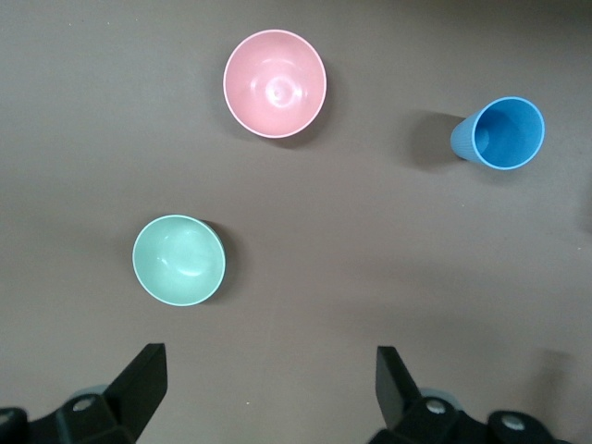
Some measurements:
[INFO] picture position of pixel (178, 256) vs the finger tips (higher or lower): higher
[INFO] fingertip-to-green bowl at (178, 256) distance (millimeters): 436
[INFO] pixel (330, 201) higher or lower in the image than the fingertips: higher
